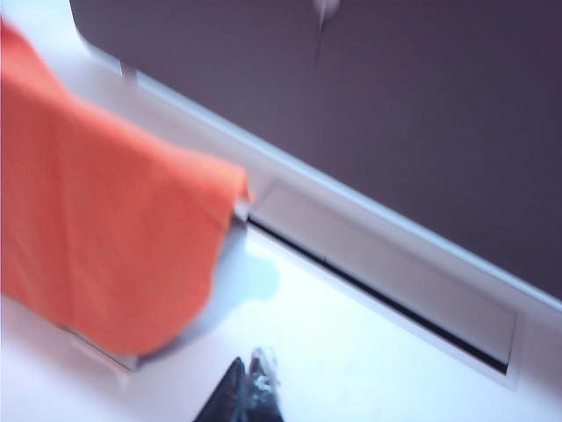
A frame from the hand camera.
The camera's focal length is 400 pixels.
What distance is the spot at 52,45 from the camera at? Round it.

About 27 inches from the camera.

Depth comparison between the spot at 276,323 and the cloth seen at 97,237: which is farther?

Looks like the spot at 276,323.

Where along the depth axis is the spot at 82,357, counting from the camera? Round it.

Somewhere near 16 inches.

If I'm looking through this camera, how far away is the spot at 32,234? Round it.

Around 14 inches.

In this image, is the spot at 518,61 over 6 inches away from the camera? Yes or no?

Yes.

Could you work out the distance between the cloth seen at 97,237 and the spot at 518,61? Round it.

Straight line: 16 inches.

How far does the spot at 486,84 lie from the point of view of this shot? Round it.

I'd estimate 16 inches.

depth of the spot at 206,65
Round it.

22 inches.

